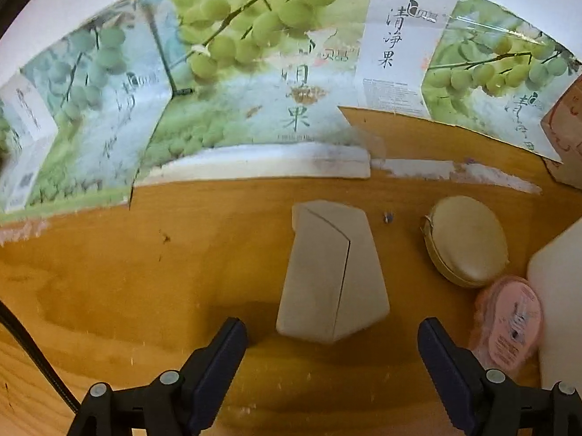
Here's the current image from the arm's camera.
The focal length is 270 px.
The length of the beige case is about 5.9 cm.
The real-world width of the beige case is close to 4.0 cm.
From the wooden table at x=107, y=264 to the beige case at x=331, y=273 it is 13.3 cm.
The camera sees the wooden table at a depth of 12.2 cm.
